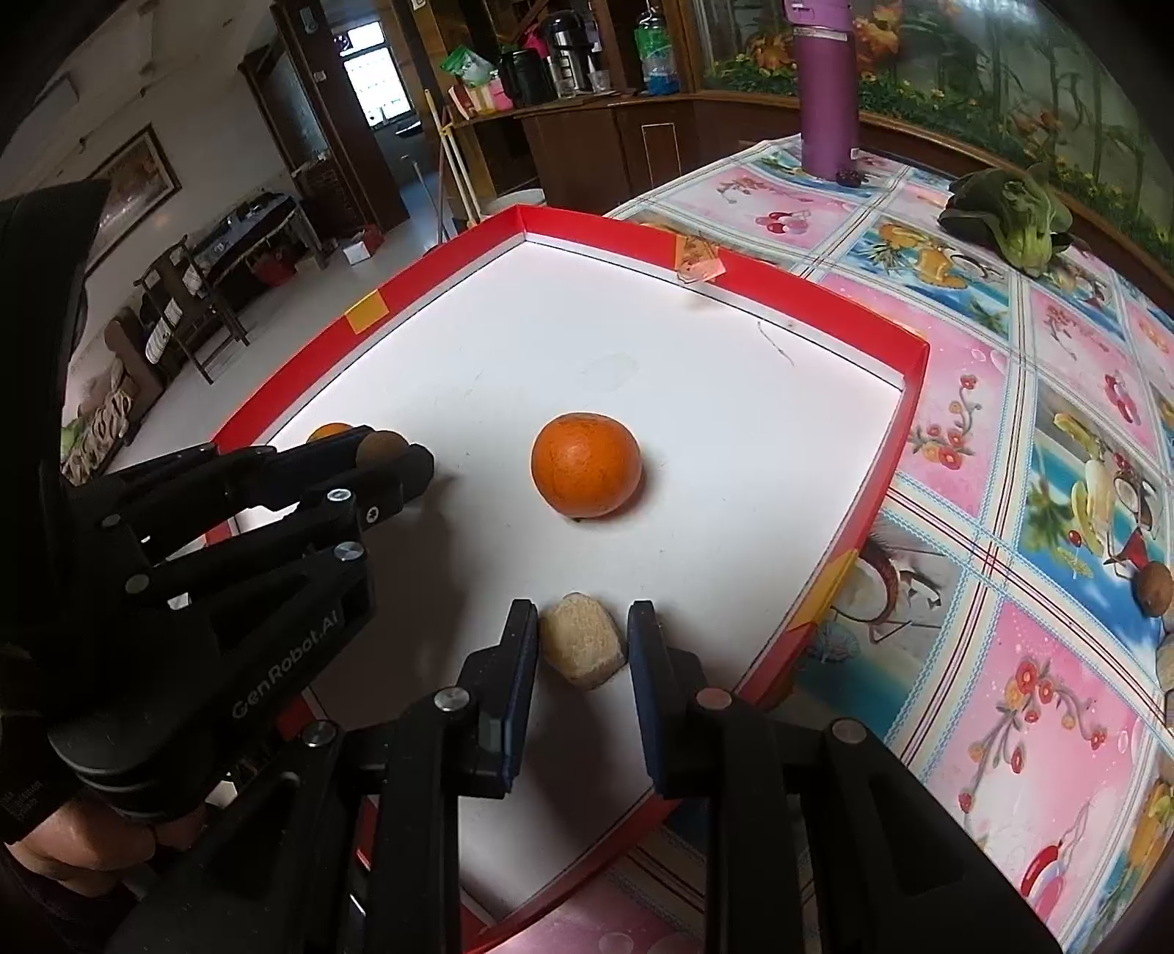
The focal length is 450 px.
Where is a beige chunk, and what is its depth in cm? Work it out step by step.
Location: (582, 650)
Edges: (556, 602), (605, 682)
Span in the image = sqrt((605 - 556)^2 + (682 - 602)^2) = 94 px
Physical span ≈ 2.5 cm
Distance from the camera = focal length * physical span / span in the image = 450 * 2.5 / 94 = 12.0 cm
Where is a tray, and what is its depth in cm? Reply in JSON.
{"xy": [907, 412], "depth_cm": 12.4}
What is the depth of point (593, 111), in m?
0.957
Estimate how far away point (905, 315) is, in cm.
18.3
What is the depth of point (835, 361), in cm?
16.8
